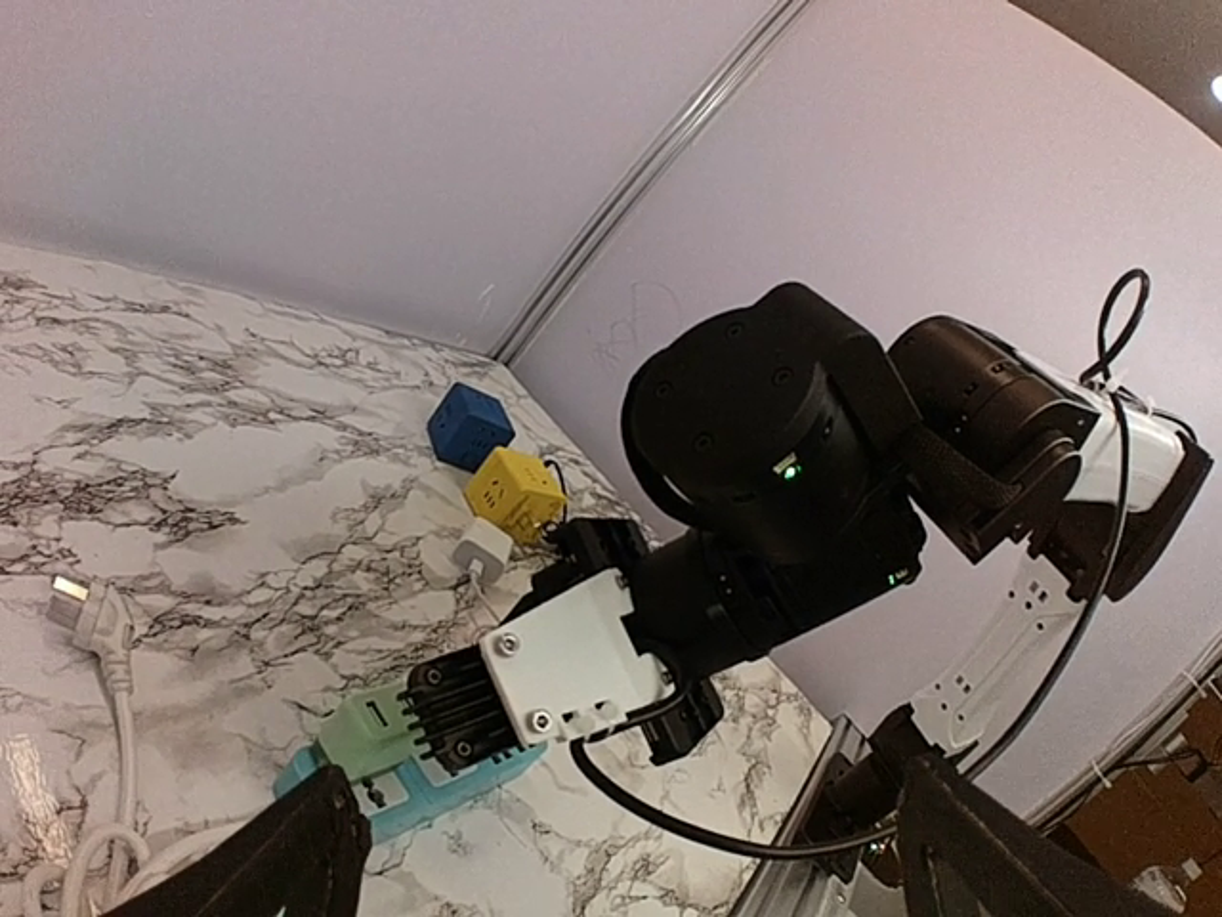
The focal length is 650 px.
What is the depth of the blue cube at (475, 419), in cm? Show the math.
Actual span ≈ 8.0 cm
Opposite edges: (439, 456), (495, 399)
Span in pixels = √((495 − 439)² + (456 − 399)²) = 80 px
Distance = focal length × actual span ÷ span in pixels = 650 × 8.0 ÷ 80 = 65.0 cm
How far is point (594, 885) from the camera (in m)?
0.322
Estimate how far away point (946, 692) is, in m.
0.460
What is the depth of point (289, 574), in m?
0.361
